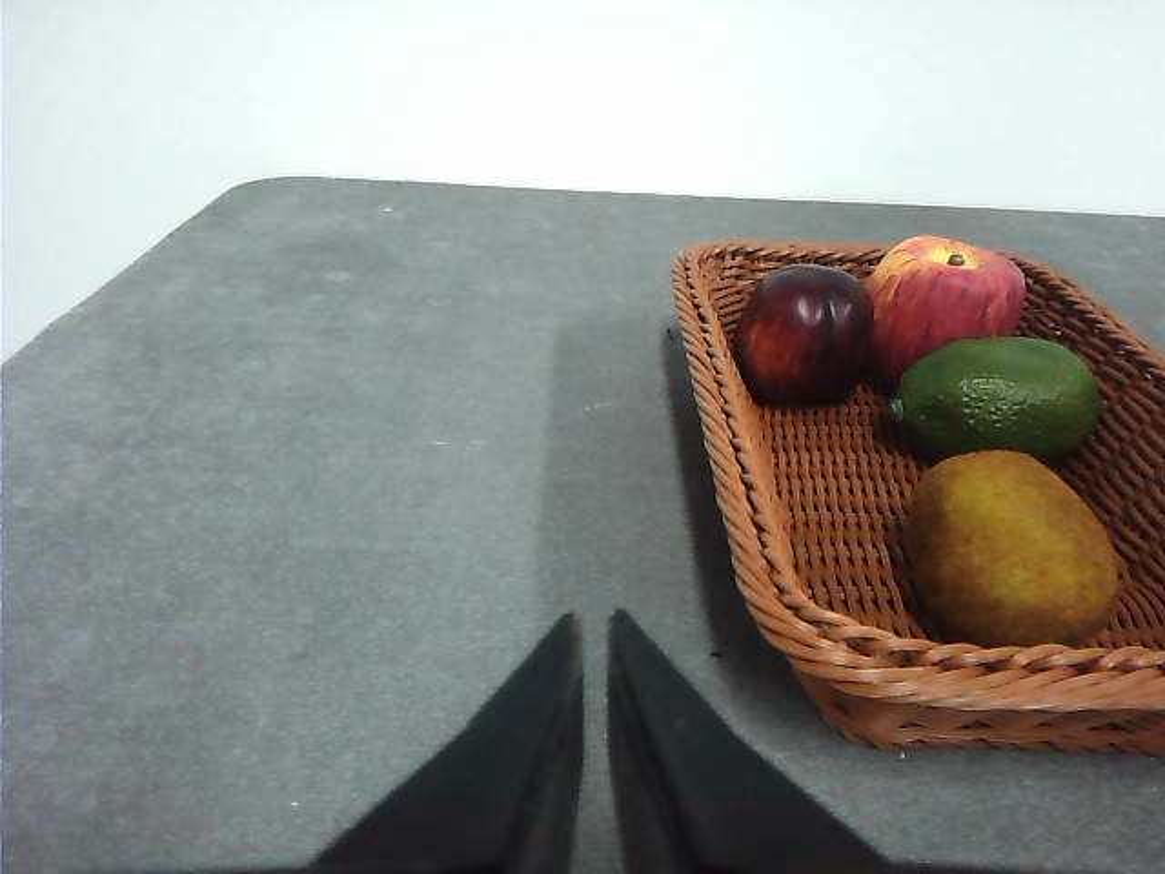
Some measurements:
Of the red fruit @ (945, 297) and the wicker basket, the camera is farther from the red fruit.
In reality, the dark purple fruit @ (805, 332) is 2.4 inches wide.
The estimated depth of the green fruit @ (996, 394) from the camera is 12.9 inches.
